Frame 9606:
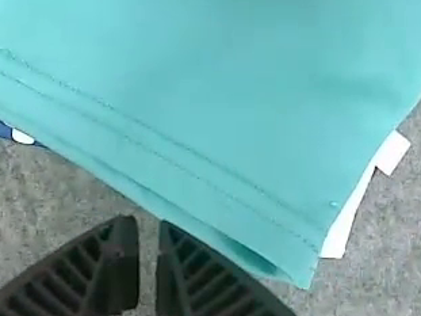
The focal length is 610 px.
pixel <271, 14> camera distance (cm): 19.6
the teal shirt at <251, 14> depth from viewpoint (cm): 19.5
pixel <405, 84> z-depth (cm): 20.2
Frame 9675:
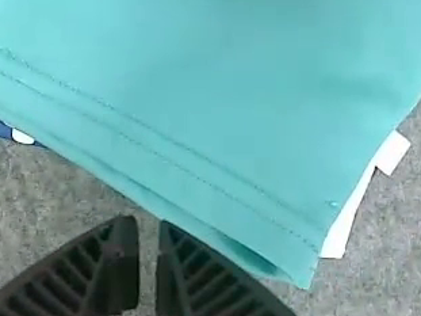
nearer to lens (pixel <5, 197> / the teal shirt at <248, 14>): teal shirt at <248, 14>
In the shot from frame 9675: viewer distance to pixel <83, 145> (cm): 20.8
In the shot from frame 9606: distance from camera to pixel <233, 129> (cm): 20.0
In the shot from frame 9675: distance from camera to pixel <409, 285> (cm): 29.9
